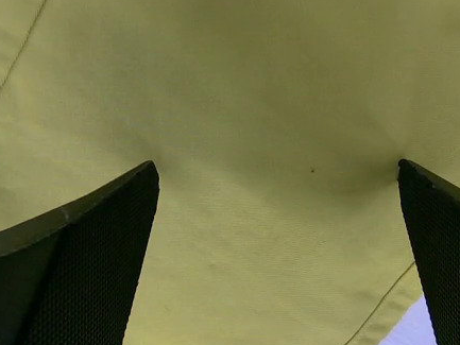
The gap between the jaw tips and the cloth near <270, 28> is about 2.0 inches.
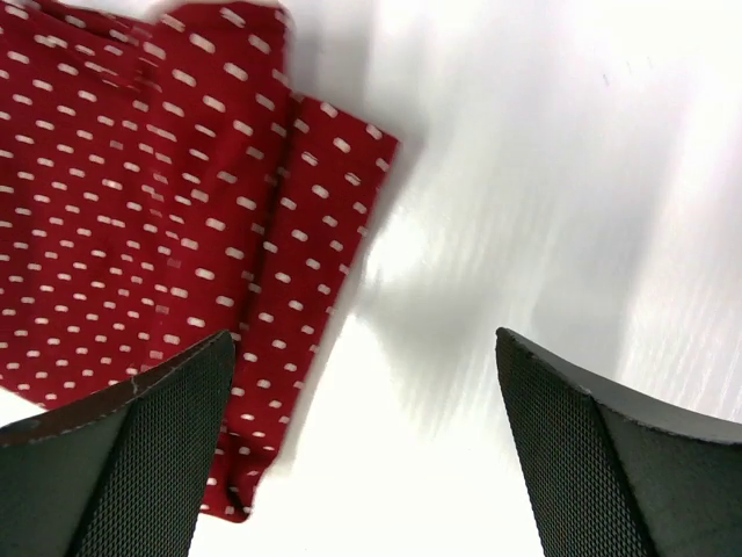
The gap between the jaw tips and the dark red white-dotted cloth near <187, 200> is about 3.4 inches.
